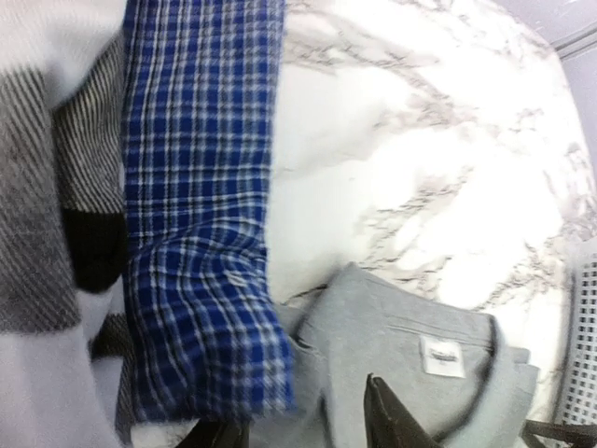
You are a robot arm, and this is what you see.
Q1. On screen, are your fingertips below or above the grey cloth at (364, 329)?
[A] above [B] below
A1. B

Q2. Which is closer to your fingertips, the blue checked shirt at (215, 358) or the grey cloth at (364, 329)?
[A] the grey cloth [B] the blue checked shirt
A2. B

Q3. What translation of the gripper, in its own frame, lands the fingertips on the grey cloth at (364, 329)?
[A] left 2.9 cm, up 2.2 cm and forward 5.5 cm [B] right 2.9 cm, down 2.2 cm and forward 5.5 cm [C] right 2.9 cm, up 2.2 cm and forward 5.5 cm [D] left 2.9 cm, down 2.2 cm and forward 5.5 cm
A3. B

